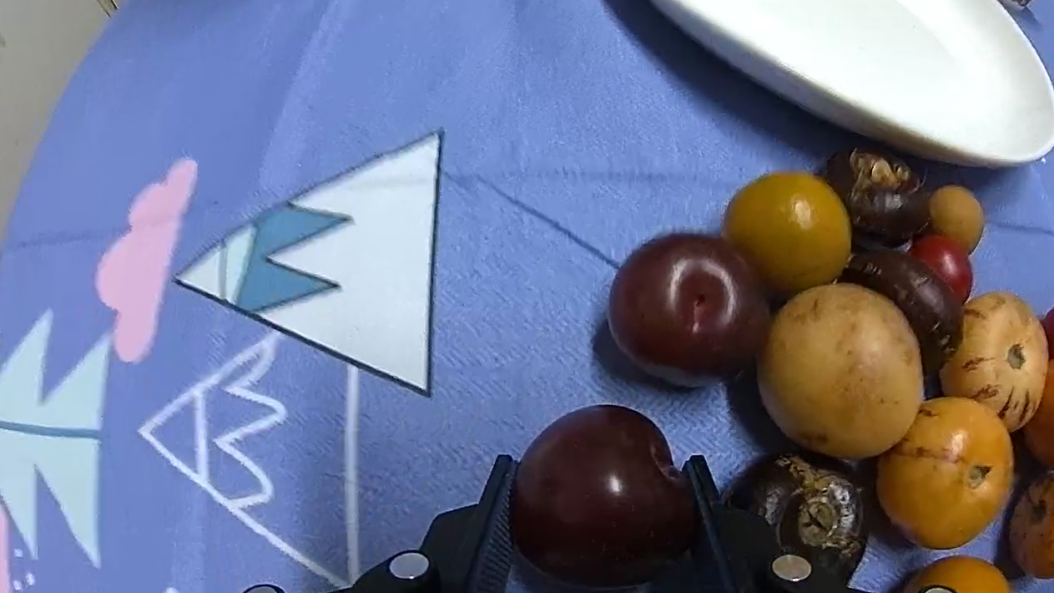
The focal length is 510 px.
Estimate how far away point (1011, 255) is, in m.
0.17
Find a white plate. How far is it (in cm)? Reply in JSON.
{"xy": [834, 2], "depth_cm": 20.7}
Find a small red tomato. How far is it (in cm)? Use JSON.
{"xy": [945, 259], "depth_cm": 14.0}
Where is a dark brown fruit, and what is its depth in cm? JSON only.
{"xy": [602, 504], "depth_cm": 9.4}
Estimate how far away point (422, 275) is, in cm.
14.6
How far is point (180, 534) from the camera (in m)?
0.11
